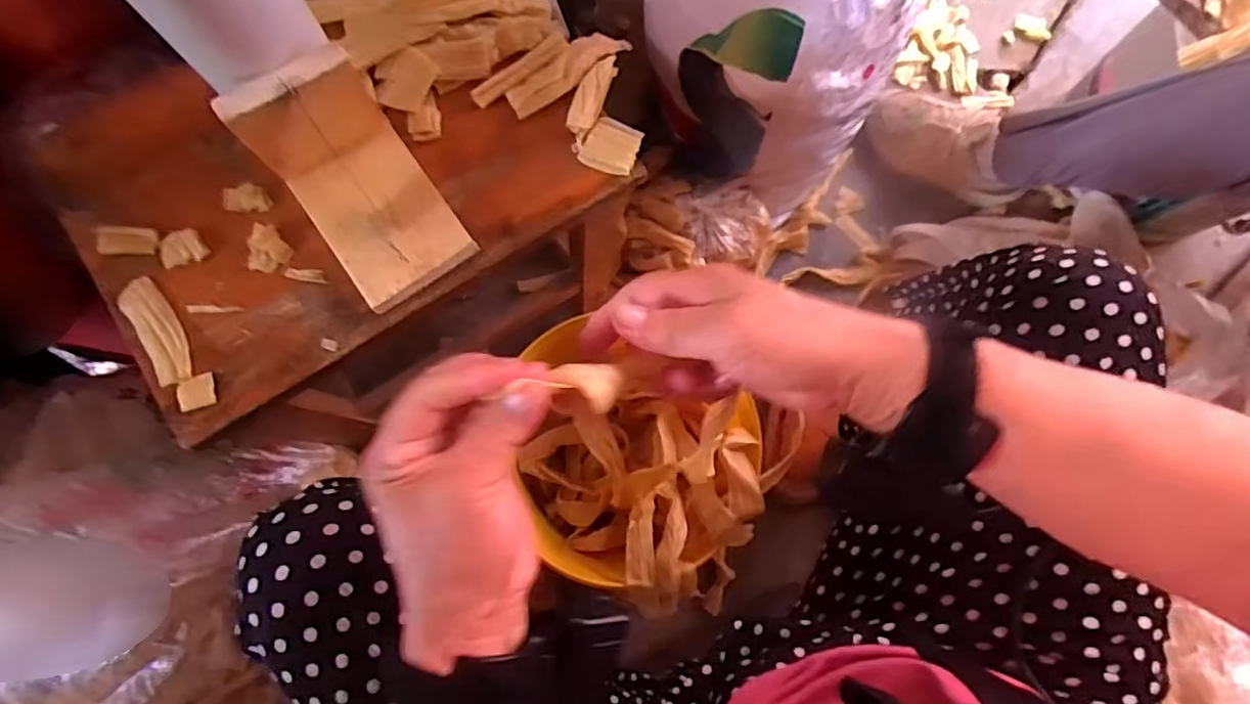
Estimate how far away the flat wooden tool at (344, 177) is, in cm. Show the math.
Edge pixels: (275, 69), (425, 287)
Physical size across the view ≈ 15.9 cm
Size in the image = sqrt((425 - 275)^2 + (287 - 69)^2) = 265 px
Focal length ≈ 630 px
Depth = focal length * physical size / size in the image = 630 * 15.9 / 265 = 37.8 cm
